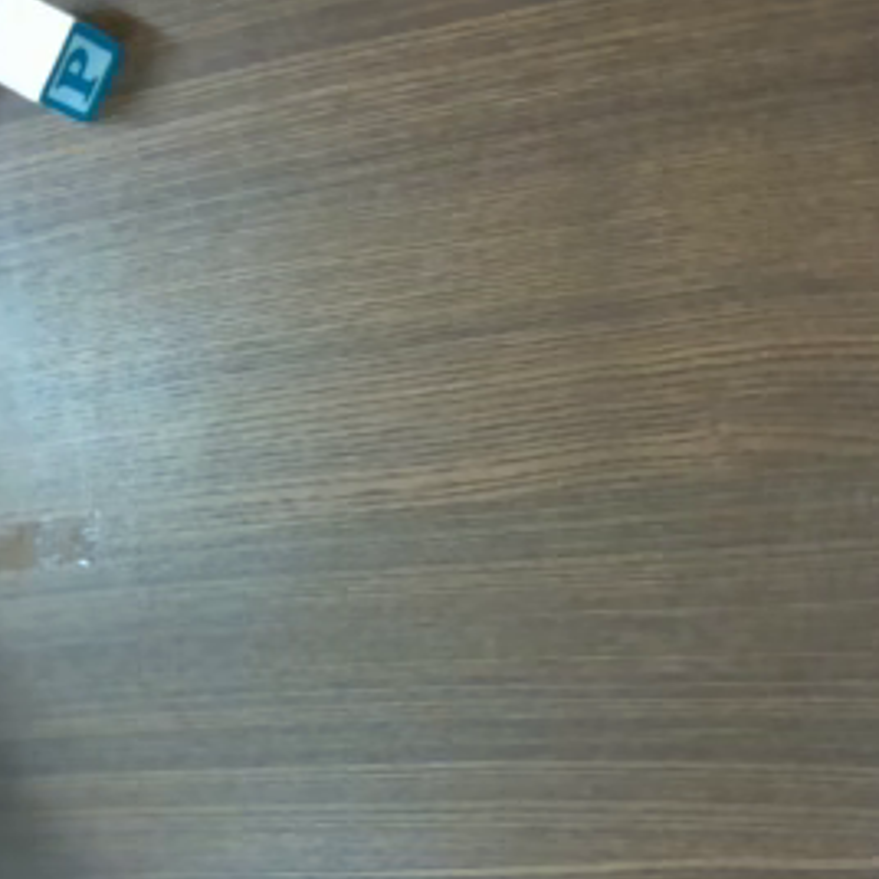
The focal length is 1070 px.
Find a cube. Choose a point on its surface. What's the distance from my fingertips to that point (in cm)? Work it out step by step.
Where the fingertips would meet: at (440, 817), depth ≈ 9.5 cm
Cube: at (54, 57), depth ≈ 33.9 cm
Ahead = object depth - fingertip depth = 33.9 - 9.5 = 24.4 cm
Right of the fingertips ≈ -12.4 cm
Down from the fingertips ≈ -15.3 cm
Total distance = sqrt(ahead^2 + right^2 + down^2) = sqrt(24.4^2 + (-12.4)^2 + (-15.3)^2) = 31.4 cm
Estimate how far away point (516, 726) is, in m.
0.34
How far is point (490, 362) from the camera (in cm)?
33.7
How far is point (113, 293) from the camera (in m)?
0.37
